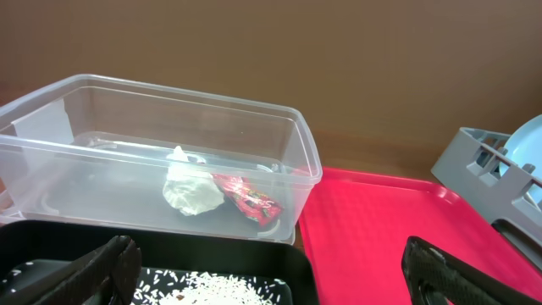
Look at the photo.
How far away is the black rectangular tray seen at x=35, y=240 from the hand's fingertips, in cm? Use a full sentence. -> Distance from the claw tips to the black rectangular tray seen at x=35, y=240 is estimated at 25.6 cm.
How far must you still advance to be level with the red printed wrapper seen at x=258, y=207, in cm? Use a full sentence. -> The fingertips would draw level with the red printed wrapper seen at x=258, y=207 after a forward move of 15.6 cm.
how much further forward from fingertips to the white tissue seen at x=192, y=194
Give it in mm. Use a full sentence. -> Along the tool axis, the white tissue seen at x=192, y=194 sits beyond the tool tip by 151 mm.
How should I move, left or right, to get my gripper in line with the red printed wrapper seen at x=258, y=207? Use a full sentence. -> Relative to my fingers, the red printed wrapper seen at x=258, y=207 is on my left.
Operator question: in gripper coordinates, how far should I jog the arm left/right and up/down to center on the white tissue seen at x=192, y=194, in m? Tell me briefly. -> Move 0.077 m left and 0.081 m down.
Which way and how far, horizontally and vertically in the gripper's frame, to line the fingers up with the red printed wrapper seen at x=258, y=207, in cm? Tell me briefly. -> Move the gripper 1.3 cm left and 10.0 cm down.
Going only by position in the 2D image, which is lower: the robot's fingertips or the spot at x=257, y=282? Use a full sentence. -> The spot at x=257, y=282 is lower in the 2D image.
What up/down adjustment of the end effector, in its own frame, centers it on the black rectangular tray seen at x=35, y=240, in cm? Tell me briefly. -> It's 10.2 cm down.
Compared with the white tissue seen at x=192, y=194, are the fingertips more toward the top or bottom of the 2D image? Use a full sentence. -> The fingertips are closer to the bottom edge than the white tissue seen at x=192, y=194.
